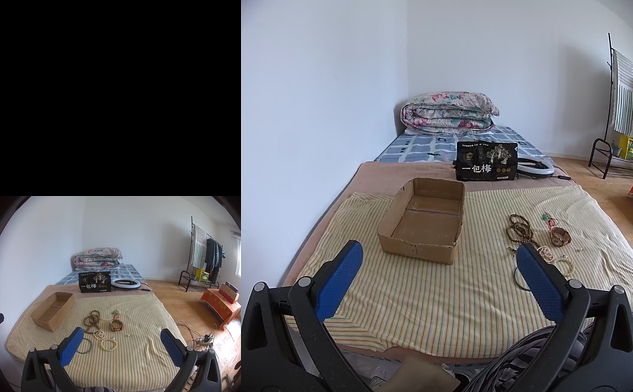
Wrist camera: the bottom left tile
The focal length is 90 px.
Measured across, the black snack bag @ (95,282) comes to 15.0 centimetres.
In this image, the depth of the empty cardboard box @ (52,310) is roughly 43.9 centimetres.
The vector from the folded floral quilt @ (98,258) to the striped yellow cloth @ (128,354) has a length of 130.3 centimetres.
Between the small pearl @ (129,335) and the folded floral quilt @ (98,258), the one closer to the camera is the small pearl.
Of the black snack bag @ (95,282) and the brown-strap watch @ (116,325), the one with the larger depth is the black snack bag.
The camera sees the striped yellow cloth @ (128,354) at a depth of 28.3 centimetres.
